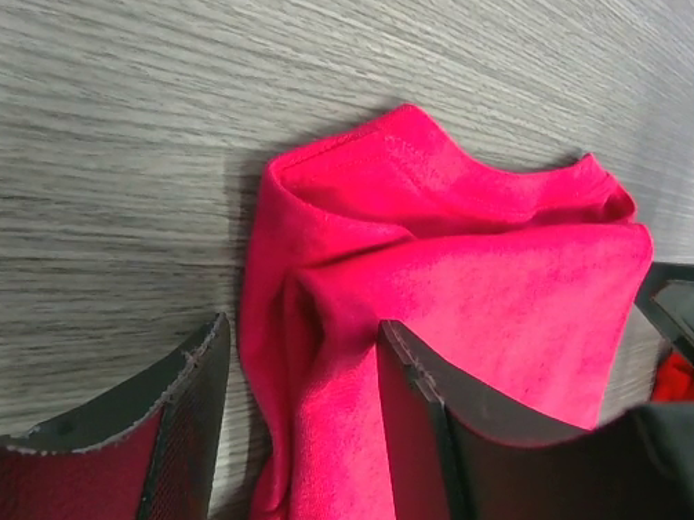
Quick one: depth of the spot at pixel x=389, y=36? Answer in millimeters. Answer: 172mm
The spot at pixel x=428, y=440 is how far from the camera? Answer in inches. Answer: 3.5in
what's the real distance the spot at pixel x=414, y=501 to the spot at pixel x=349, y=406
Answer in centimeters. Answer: 6.0cm
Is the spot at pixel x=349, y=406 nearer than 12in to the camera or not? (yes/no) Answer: yes
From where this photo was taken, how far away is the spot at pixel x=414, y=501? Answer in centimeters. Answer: 10.1cm
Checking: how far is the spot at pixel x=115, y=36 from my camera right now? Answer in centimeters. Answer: 11.5cm
